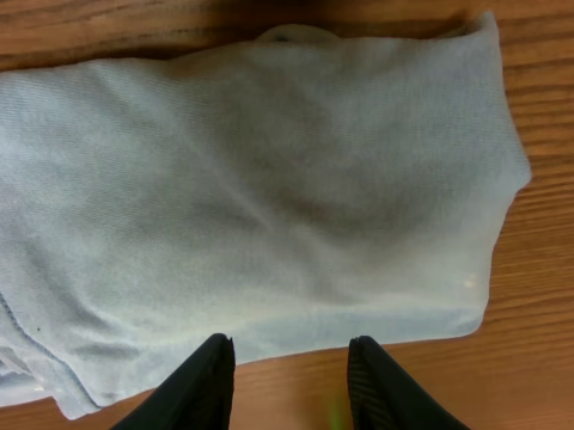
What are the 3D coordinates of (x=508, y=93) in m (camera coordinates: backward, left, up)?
(-0.143, -0.083, 0.045)

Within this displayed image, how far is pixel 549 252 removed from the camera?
0.645 ft

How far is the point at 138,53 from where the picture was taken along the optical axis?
0.127 meters

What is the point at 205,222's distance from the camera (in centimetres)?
15.6

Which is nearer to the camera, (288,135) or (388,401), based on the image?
(388,401)

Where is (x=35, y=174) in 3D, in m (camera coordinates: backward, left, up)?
(-0.145, 0.094, 0.015)

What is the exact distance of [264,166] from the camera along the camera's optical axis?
0.478 feet

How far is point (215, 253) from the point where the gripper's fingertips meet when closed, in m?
0.076

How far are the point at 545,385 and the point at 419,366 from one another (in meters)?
0.109

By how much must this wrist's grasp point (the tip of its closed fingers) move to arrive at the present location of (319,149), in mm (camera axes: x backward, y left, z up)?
(-48, -12, 58)

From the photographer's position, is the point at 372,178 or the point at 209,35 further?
the point at 372,178

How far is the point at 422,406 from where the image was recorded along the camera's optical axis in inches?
2.33

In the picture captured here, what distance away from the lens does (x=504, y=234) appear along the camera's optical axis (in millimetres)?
187

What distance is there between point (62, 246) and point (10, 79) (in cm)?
6.8

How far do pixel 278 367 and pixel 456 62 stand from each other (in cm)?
19.9

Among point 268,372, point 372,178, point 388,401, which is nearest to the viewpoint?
point 388,401

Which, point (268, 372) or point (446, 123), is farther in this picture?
point (268, 372)

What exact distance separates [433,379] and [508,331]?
0.204ft

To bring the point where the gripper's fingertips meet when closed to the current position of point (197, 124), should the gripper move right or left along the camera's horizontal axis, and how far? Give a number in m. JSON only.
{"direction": "left", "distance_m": 0.031}

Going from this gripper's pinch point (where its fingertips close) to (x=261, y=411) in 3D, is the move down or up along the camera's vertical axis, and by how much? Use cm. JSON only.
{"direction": "down", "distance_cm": 10.7}

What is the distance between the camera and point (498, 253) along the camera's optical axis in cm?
19.5

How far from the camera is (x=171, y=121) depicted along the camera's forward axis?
0.132 m

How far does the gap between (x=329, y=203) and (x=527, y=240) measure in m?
0.110

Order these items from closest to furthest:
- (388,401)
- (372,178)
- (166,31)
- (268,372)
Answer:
(388,401) < (166,31) < (372,178) < (268,372)

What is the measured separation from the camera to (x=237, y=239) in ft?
0.524

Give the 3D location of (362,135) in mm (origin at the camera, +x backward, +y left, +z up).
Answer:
(-139, -27, 29)

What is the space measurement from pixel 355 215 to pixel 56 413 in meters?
0.256
